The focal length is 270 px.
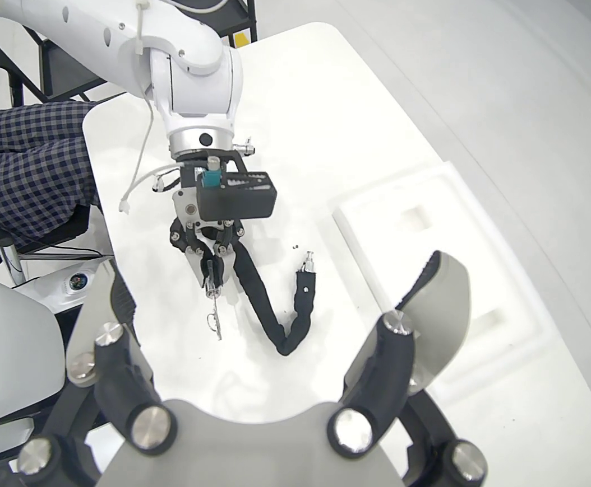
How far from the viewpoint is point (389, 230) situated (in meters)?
0.438

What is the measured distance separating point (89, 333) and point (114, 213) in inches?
18.35

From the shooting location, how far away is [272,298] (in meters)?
0.425

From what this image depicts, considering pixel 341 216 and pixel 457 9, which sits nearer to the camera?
pixel 341 216

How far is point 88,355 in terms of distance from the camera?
0.229 ft

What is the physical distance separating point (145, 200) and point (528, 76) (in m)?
1.918

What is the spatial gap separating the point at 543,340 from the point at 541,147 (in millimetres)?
1289

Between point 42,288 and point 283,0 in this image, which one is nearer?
point 42,288

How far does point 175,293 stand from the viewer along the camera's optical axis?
0.416m

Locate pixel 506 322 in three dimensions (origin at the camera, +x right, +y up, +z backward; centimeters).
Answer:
(30.8, -11.6, -40.8)

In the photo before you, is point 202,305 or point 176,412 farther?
point 202,305

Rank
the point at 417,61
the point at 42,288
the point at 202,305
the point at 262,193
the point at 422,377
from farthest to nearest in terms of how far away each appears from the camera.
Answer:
the point at 417,61 > the point at 42,288 > the point at 202,305 > the point at 262,193 > the point at 422,377

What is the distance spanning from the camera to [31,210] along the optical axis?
498mm

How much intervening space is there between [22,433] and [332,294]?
0.479 m

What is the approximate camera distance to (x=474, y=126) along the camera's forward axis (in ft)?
4.180

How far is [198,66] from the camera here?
224 mm

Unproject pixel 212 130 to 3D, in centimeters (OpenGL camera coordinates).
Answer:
(-8.6, 11.6, -26.3)

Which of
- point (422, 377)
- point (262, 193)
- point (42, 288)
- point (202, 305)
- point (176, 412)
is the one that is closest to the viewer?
point (176, 412)

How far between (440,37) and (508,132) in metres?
0.655

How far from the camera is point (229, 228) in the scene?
320 millimetres

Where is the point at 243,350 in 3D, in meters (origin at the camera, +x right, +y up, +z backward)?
(-0.081, -0.163, -0.399)

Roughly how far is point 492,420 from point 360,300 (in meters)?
0.254

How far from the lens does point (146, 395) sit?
62 mm
